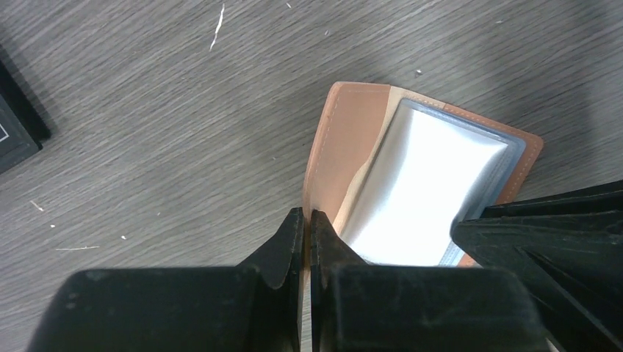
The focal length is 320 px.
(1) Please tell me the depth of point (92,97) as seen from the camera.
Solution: Around 19.8 centimeters.
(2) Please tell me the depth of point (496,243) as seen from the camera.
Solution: Around 14.8 centimeters.
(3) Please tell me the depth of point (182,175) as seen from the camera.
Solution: Around 20.7 centimeters.
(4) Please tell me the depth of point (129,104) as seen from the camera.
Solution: Around 19.7 centimeters.
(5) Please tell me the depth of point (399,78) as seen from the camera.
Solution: Around 17.4 centimeters.
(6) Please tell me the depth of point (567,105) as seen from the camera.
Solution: Around 16.8 centimeters.
